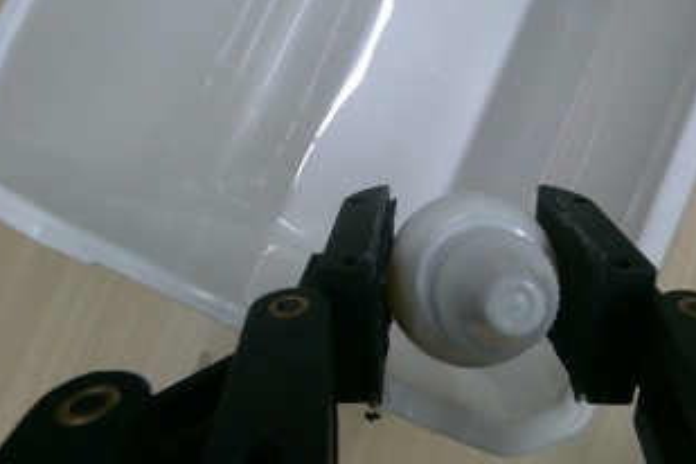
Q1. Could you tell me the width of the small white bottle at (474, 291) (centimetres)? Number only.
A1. 2.9

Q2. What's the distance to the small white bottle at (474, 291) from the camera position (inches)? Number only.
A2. 3.1

